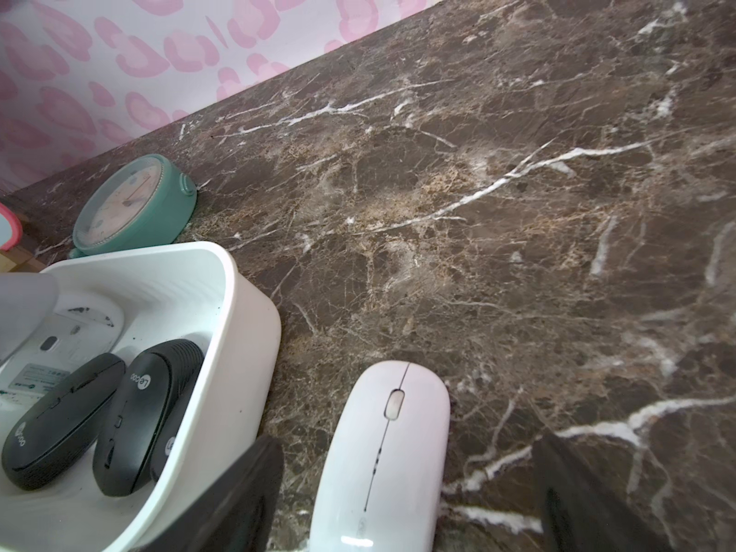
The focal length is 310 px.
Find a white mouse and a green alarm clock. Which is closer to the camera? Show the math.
White mouse: pixel (376, 507), depth: about 13.9 cm
Green alarm clock: pixel (136, 211), depth: about 31.5 cm
Comparison: 13.9 < 31.5
Answer: white mouse
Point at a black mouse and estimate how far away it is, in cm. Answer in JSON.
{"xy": [164, 366], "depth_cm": 21.6}
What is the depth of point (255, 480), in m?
0.080
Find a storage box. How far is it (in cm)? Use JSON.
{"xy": [180, 290], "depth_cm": 25.9}
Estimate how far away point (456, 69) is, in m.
0.315
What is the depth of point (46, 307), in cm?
24.6
